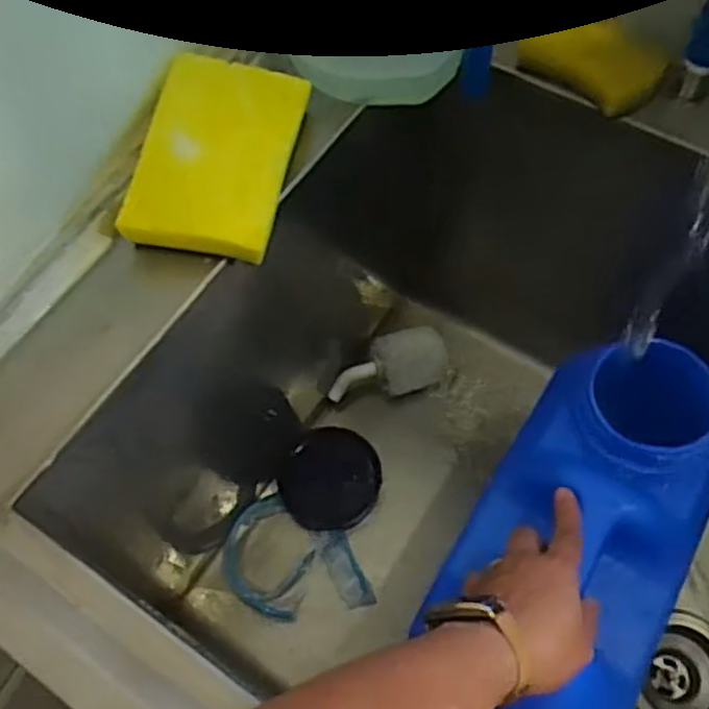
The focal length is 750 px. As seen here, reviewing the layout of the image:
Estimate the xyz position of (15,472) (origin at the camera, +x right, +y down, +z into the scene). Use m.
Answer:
(-0.199, 0.069, 0.442)

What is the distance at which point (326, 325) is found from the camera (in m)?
0.894

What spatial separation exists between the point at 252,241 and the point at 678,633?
0.589 m

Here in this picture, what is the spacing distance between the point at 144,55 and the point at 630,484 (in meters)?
0.461

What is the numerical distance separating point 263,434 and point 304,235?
23.4cm

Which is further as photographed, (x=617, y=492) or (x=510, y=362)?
(x=510, y=362)

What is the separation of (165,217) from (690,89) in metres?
0.386

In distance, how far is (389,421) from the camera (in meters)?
0.862

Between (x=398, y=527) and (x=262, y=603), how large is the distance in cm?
16.0

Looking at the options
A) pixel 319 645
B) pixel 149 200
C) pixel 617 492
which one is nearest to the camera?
pixel 149 200

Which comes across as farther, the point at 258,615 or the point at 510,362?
the point at 510,362

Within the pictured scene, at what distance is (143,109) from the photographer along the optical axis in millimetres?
522

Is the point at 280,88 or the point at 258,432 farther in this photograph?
the point at 258,432

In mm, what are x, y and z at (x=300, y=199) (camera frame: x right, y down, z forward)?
(-60, -173, 843)

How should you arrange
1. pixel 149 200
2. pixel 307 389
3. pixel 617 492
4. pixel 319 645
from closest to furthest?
pixel 149 200 < pixel 617 492 < pixel 319 645 < pixel 307 389

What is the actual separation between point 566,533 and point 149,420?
435 millimetres

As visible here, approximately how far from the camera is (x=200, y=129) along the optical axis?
19.92 inches

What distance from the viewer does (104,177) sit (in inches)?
19.94

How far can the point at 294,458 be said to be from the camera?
0.789 metres

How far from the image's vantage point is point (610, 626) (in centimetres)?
53.8

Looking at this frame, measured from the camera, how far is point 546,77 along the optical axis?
56.4 cm

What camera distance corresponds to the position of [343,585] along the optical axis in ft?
2.521

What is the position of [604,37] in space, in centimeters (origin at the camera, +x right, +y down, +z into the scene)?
(18.3, -23.2, 55.1)
